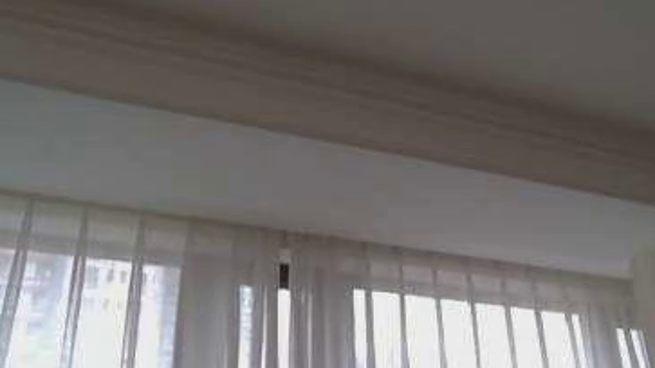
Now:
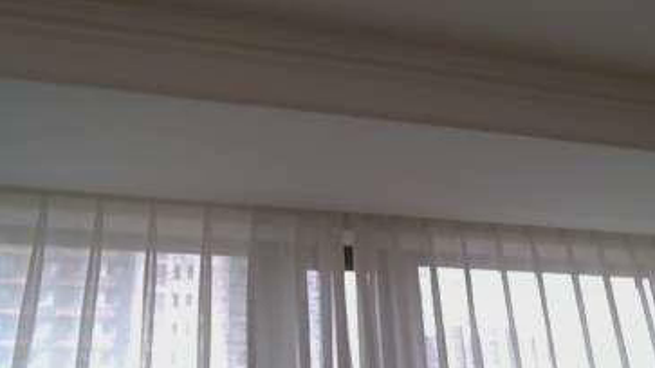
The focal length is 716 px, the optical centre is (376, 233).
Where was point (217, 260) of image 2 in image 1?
[149, 270]
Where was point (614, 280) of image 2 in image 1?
[545, 314]
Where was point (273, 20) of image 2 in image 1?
[225, 32]
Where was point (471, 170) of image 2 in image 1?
[413, 197]
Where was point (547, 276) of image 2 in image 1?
[480, 307]
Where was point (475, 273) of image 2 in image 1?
[410, 299]
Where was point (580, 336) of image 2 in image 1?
[508, 367]
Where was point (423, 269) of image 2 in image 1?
[358, 292]
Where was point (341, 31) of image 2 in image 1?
[293, 49]
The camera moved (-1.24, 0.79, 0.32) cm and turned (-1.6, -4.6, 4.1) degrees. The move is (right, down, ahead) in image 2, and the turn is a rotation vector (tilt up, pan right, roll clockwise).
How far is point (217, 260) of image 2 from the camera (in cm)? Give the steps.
In image 1: (149, 270)
Lens distortion: small
Corrected for the turn = (149, 270) rotated by (1.6, 4.6, -4.1) degrees = (213, 263)
Disparity in x = 213 - 217 = -4 px, too small to triangulate
Depth by eye ~ 265.7 cm
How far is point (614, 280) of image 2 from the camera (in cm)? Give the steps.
In image 1: (545, 314)
Lens distortion: small
Corrected for the turn = (545, 314) rotated by (1.6, 4.6, -4.1) degrees = (611, 281)
Disparity in x = 611 - 614 = -3 px, too small to triangulate
Depth by eye ~ 320.8 cm
